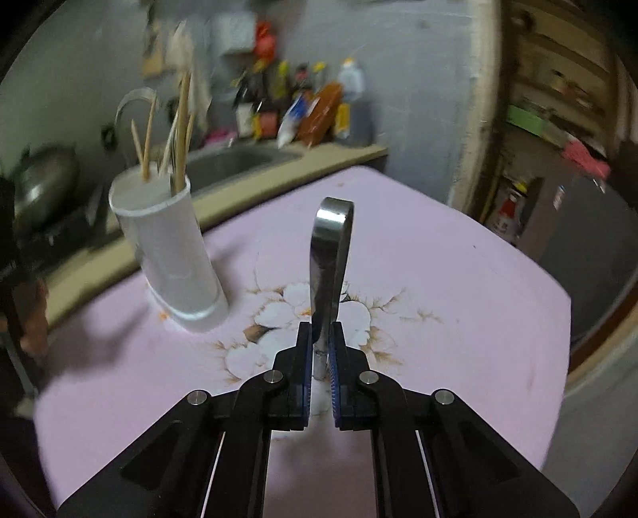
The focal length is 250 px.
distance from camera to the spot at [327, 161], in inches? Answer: Around 20.0 inches.
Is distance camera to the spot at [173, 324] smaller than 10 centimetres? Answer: no
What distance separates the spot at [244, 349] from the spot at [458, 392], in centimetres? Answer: Estimated: 17.7 centimetres.
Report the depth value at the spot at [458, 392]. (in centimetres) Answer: Estimated at 15.0 centimetres.
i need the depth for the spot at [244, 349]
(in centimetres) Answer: Maybe 18.7 centimetres.
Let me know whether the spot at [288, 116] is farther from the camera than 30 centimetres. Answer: yes
